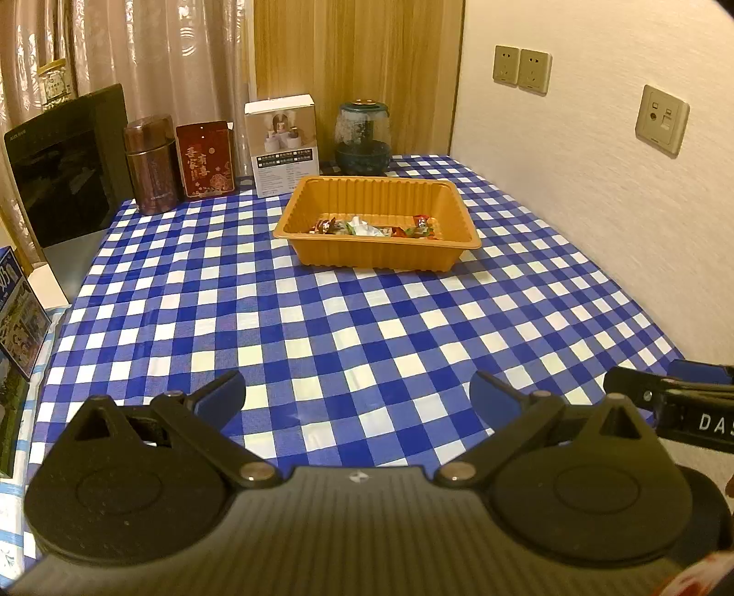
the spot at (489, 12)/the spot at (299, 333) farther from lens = the spot at (489, 12)
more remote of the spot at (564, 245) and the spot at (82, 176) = the spot at (82, 176)
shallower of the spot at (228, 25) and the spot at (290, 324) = the spot at (290, 324)
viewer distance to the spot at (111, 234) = 555 millimetres
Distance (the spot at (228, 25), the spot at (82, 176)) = 975 millimetres
